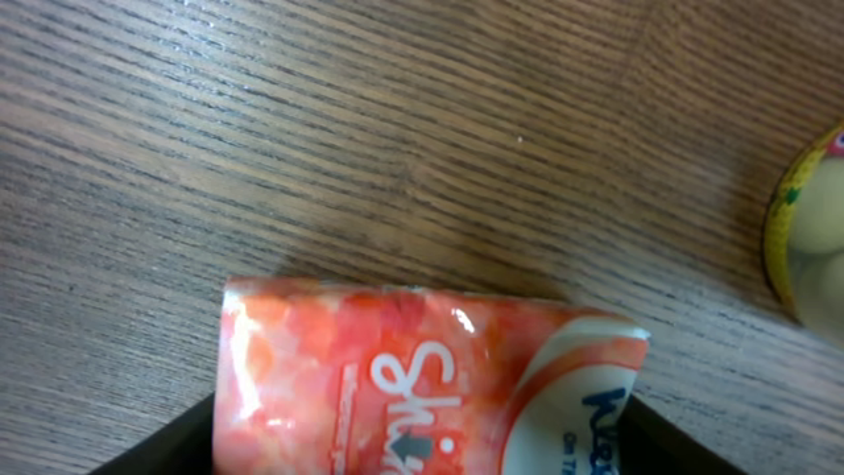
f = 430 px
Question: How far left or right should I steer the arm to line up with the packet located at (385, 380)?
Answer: Left: 0.5 centimetres.

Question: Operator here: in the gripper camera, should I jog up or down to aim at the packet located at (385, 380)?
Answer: Up.

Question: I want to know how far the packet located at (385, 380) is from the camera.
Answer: ~6.8 centimetres.

